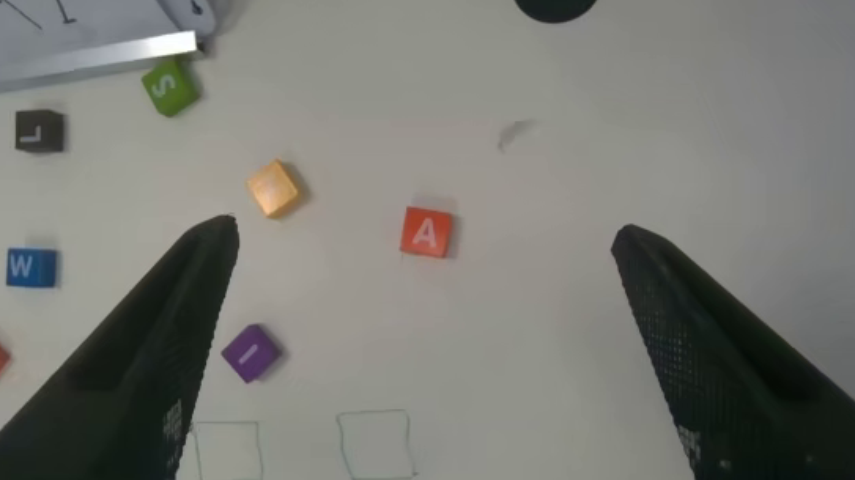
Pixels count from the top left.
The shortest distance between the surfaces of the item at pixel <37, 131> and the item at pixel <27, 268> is 2.9 inches.
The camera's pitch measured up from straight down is 6°.
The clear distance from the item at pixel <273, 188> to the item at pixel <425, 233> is 2.9 inches.
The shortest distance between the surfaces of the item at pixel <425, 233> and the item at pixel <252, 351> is 4.4 inches.
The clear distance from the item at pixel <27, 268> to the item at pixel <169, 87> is 5.5 inches.
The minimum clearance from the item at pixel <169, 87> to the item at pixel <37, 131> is 3.1 inches.
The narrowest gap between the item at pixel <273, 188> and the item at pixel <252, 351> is 3.0 inches.
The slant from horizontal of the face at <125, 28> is 59°.
